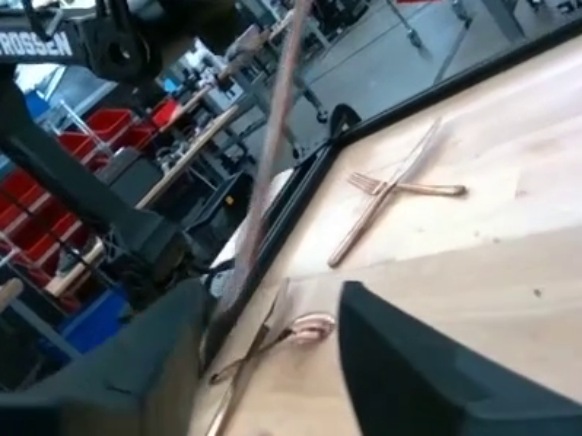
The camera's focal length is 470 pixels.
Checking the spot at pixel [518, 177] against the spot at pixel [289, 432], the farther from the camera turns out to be the spot at pixel [518, 177].
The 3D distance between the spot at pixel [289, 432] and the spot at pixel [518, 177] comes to 28.1 cm.
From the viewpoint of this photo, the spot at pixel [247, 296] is 58.7 cm away.
